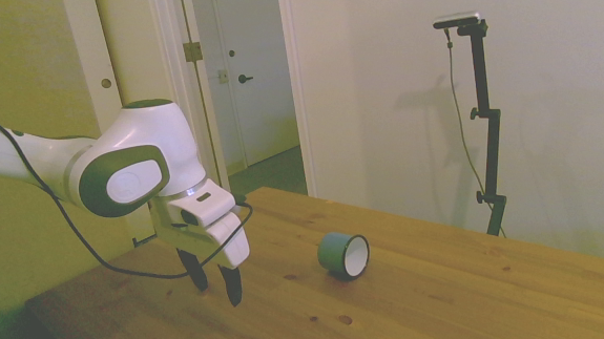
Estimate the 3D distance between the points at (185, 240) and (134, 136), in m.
0.20
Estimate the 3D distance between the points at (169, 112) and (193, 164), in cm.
8.4
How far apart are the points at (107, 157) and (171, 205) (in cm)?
12.2
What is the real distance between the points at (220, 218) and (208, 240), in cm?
4.6
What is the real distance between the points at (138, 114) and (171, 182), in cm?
10.3
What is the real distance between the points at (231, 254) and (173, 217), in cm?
10.0
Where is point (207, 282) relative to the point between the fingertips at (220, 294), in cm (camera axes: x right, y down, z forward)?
-2.9, -1.0, 2.7
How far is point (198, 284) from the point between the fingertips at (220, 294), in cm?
4.4
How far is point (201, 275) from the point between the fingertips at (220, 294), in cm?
4.8
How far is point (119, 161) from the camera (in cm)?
51.2
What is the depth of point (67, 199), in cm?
55.5
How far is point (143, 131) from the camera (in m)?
0.55
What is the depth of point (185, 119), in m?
0.60
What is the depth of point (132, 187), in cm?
52.4
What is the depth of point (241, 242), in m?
0.61
